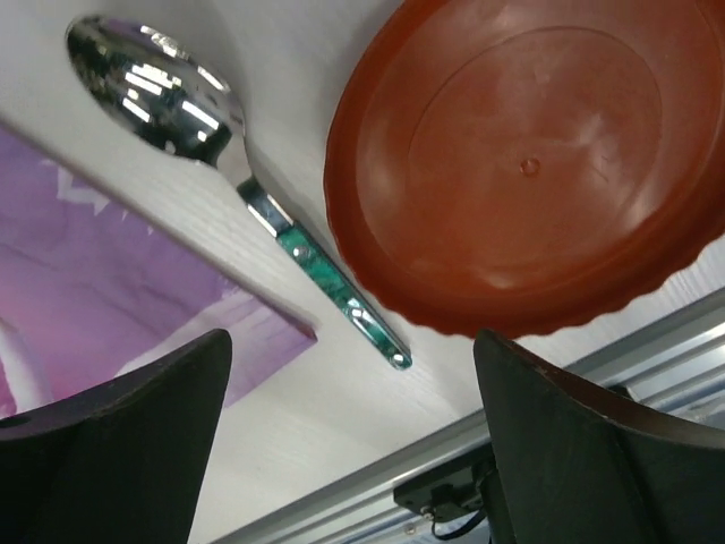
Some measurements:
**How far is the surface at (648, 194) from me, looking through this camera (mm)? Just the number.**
197

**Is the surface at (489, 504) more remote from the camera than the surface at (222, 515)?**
no

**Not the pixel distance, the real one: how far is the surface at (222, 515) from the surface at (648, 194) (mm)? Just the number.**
399

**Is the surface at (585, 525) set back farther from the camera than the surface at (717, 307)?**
no

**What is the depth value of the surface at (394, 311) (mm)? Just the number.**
214

